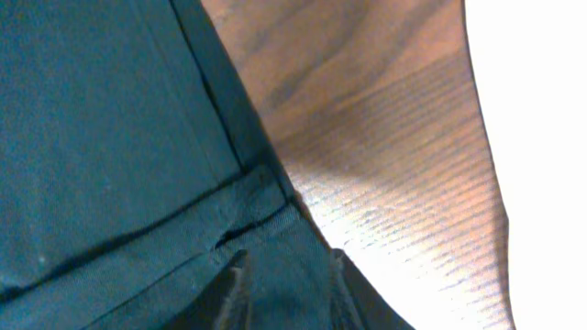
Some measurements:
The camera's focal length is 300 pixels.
Input: Please tell me the depth of the spot at pixel column 437, row 20 as seen from the camera. Answer in cm.
Output: 12.4 centimetres
Input: Please tell me the depth of the spot at pixel column 380, row 233 as seen from the camera. Answer in cm.
Output: 13.9 centimetres
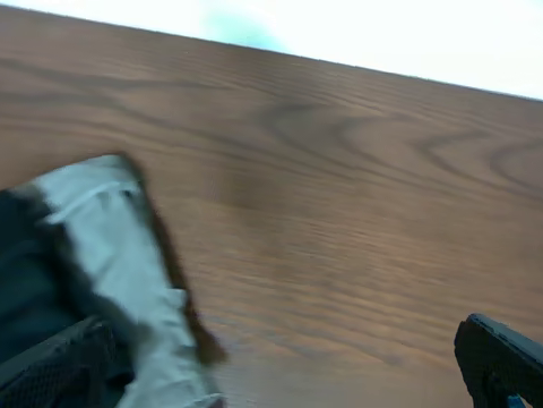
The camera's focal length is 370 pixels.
Input: Please tell me the depth of the spot at pixel column 184, row 311 as seen from the camera. Answer in cm.
Output: 36.4 centimetres
Input: Please tell me the depth of the spot at pixel column 401, row 49 as seen from the camera. Answer in cm.
Output: 45.2 centimetres
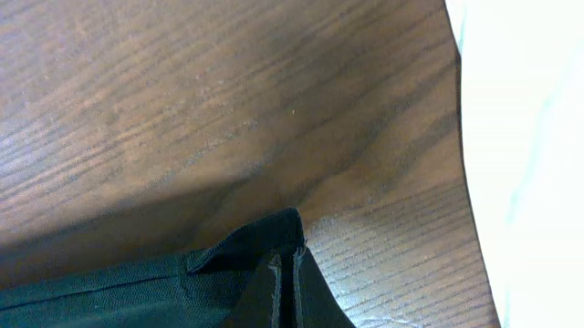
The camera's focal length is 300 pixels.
Input: Please tell me the depth of the spot at pixel column 346, row 284 as seen from the camera. Answer in cm.
Output: 14.4 centimetres
Input: Please tell me the depth of the spot at pixel column 295, row 17 as seen from the camera. Answer in cm.
Output: 15.4 centimetres
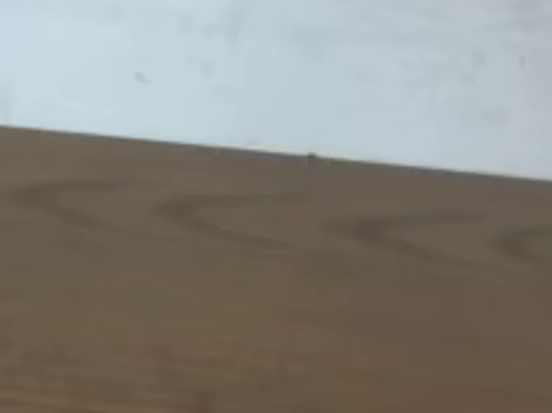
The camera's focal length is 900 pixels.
Input: Please tell me the depth of the spot at pixel column 298, row 76 as seen from the camera. Answer in cm.
Output: 60.4 centimetres
Input: Please tell me the depth of the spot at pixel column 195, row 234 as seen from the camera. Answer in cm.
Output: 51.1 centimetres
